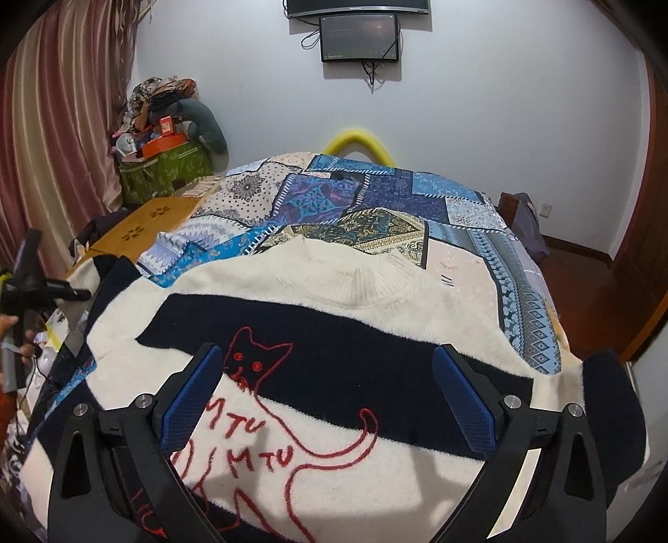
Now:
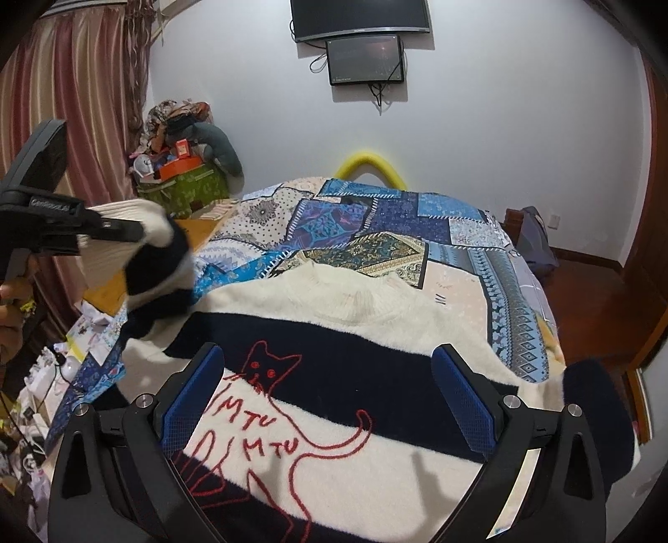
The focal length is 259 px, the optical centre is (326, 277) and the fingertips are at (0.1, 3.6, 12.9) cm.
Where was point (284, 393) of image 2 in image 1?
[273, 390]
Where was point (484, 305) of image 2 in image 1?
[493, 289]
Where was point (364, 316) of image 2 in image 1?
[365, 298]
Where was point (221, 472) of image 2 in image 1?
[203, 492]
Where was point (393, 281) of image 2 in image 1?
[395, 259]
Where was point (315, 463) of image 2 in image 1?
[315, 476]
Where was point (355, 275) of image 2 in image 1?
[351, 252]
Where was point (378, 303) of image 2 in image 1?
[380, 283]
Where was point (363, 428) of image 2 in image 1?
[368, 431]
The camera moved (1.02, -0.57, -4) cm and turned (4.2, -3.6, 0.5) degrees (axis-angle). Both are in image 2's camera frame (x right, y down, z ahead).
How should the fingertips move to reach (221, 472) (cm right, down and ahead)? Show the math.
Same point in image 1: (203, 492)
Lens distortion: too large to triangulate
Estimated depth ≈ 13.2 cm
Right of the camera ≈ -7.4 cm
Down from the camera ≈ 13.8 cm
Offset = (right, down, depth) - fingertips = (-7.4, 13.8, 13.2) - (0.1, 3.6, 12.9) = (-7.5, 10.2, 0.3) cm
Between the fingers? no
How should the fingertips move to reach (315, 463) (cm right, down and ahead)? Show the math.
Same point in image 1: (315, 476)
Lens distortion: too large to triangulate
Estimated depth ≈ 15.9 cm
Right of the camera ≈ -0.8 cm
Down from the camera ≈ 14.2 cm
Offset = (right, down, depth) - fingertips = (-0.8, 14.2, 15.9) - (0.1, 3.6, 12.9) = (-0.9, 10.6, 3.0) cm
Between the fingers? no
